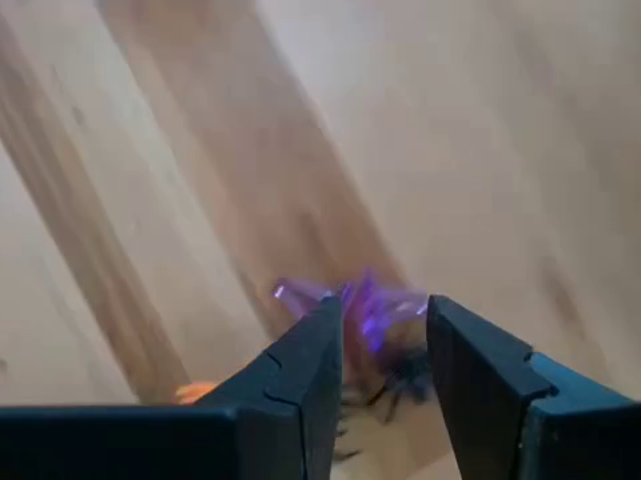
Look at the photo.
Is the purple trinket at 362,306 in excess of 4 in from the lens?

Yep

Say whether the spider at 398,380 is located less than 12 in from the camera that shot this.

Yep

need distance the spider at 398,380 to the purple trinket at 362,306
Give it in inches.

Around 1.0 in

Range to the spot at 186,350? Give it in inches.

Around 5.2 in

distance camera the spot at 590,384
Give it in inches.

Around 2.4 in

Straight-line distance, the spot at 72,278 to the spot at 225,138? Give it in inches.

Around 2.4 in

